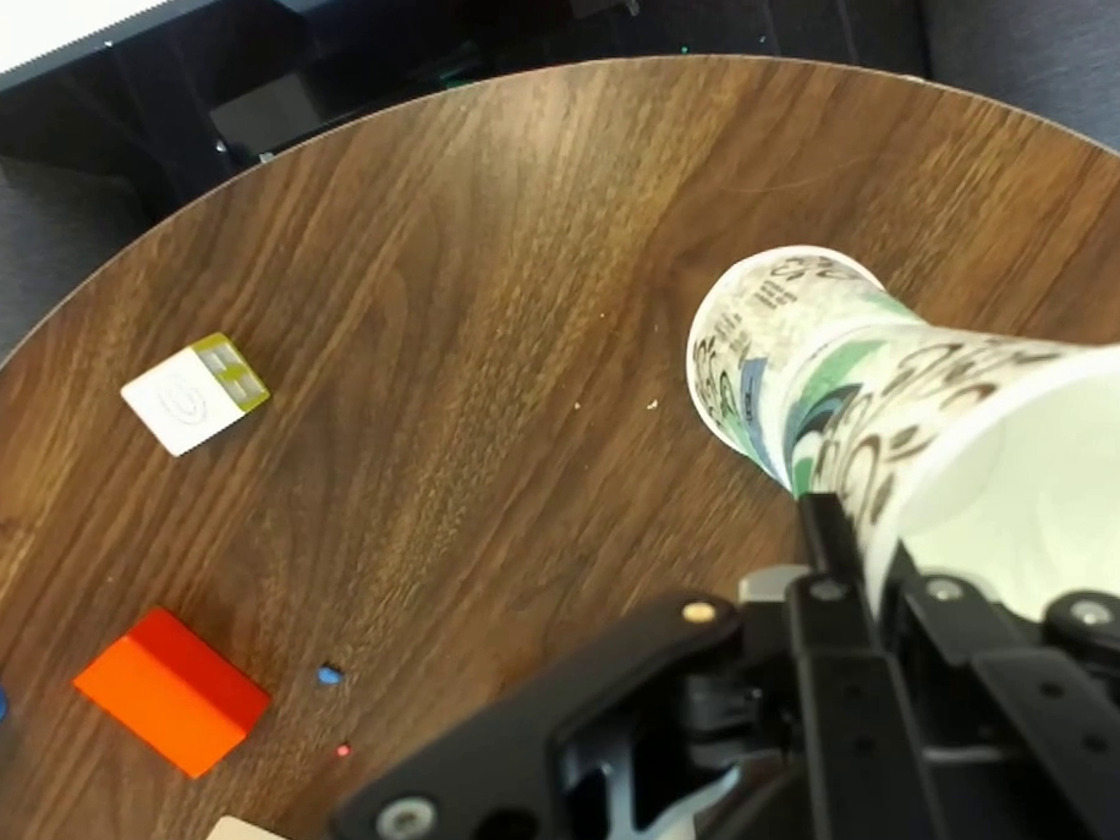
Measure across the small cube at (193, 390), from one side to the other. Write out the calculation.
Physical size ~ 3.0 cm
Opposite edges: (171, 355), (219, 431)
Apparent size = sqrt((219 - 171)**2 + (431 - 355)**2) = 90 px
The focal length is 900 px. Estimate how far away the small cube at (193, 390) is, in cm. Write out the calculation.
Depth = focal length * physical size / apparent size = 900 * 3.0 / 90 = 30.0 cm
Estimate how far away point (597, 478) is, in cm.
36.6
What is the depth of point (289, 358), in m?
0.341
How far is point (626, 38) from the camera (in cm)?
124.5
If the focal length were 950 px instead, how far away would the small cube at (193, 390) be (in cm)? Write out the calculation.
Depth = focal length * physical size / apparent size = 950 * 3.0 / 90 = 31.7 cm
